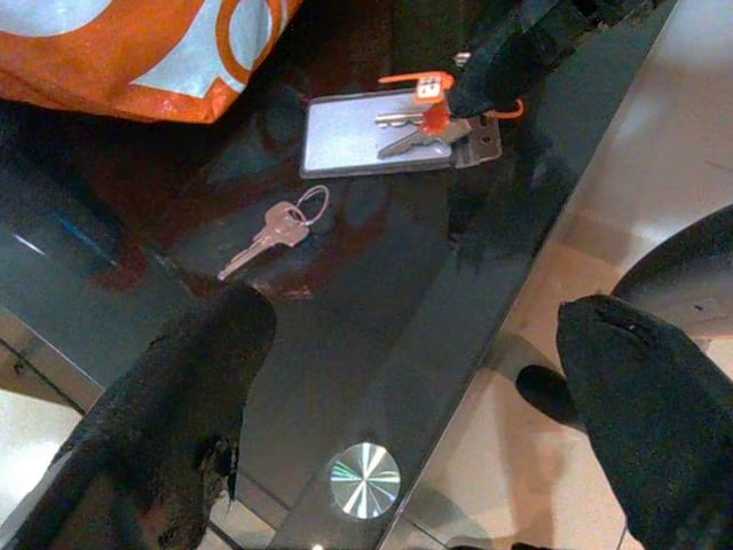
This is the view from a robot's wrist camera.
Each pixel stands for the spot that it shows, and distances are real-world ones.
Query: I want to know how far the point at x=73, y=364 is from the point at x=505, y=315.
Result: 20.9 centimeters
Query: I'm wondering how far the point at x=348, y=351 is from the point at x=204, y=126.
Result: Estimated: 17.0 centimeters.
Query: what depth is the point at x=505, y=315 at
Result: Maybe 20.0 centimeters.
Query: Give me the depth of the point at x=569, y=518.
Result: The depth is 65.7 centimeters.
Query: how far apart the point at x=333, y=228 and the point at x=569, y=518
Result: About 63.8 centimeters, straight-line.
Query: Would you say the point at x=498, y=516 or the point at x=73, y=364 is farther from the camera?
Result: The point at x=498, y=516 is the farther one.
